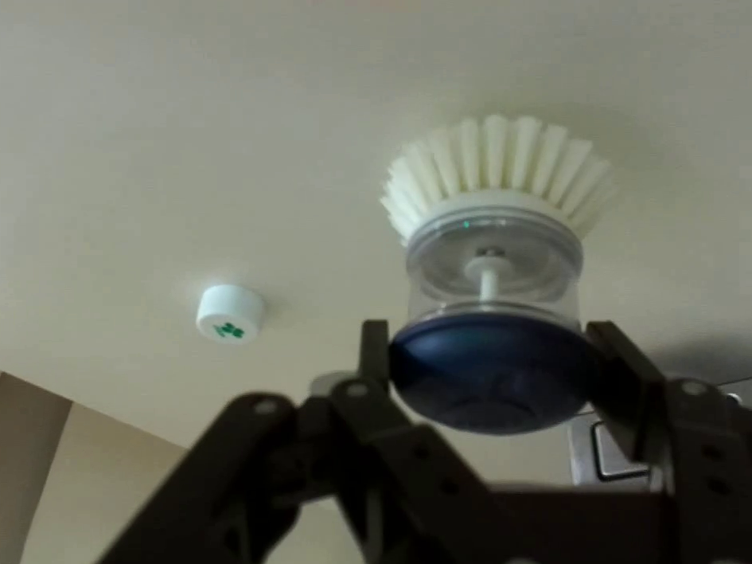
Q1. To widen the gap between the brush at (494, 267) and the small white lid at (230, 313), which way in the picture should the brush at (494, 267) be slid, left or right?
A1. right

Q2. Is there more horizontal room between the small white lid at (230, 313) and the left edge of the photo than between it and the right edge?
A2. no

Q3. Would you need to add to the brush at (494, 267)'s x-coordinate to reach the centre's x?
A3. no

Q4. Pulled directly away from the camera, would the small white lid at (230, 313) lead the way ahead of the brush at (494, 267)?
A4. yes

